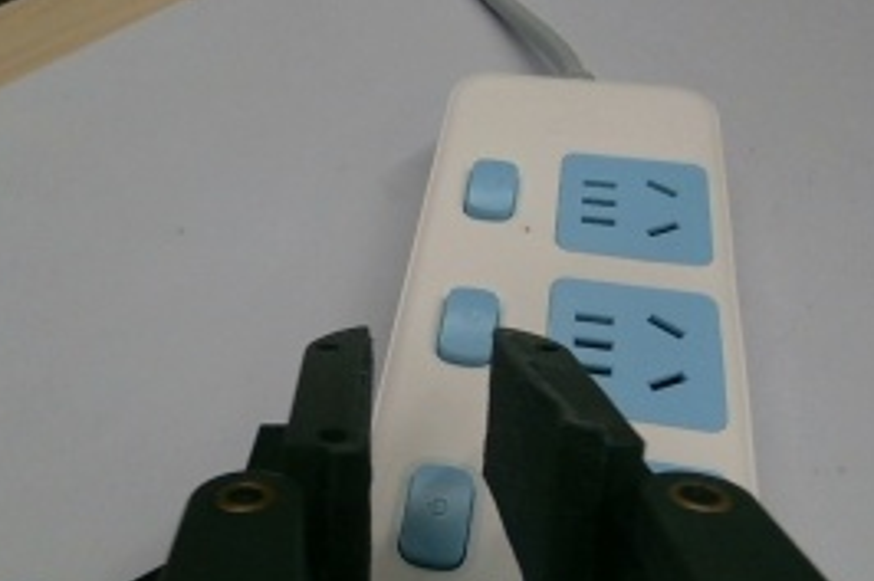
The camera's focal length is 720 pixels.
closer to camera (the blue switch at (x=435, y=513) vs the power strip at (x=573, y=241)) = blue switch
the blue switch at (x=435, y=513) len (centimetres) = 1.8
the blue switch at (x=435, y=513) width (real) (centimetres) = 1.1
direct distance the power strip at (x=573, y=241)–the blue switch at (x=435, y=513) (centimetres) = 7.4
